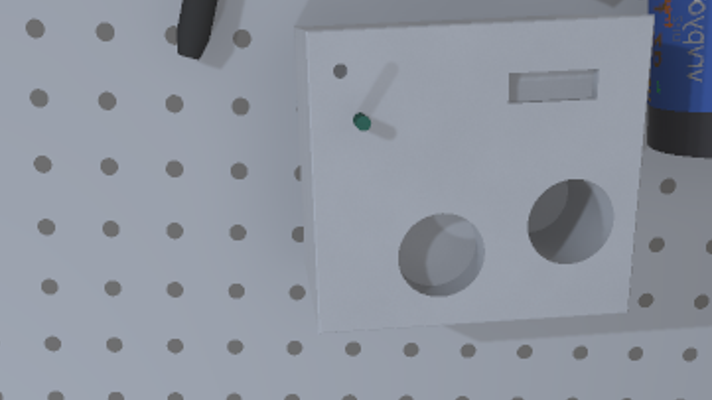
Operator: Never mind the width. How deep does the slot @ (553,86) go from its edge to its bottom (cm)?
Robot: approximately 0.4 cm
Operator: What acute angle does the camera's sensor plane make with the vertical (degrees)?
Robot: approximately 75°
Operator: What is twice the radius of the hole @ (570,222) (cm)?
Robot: approximately 2.7 cm
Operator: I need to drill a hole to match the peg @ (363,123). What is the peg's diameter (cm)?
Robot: approximately 0.4 cm
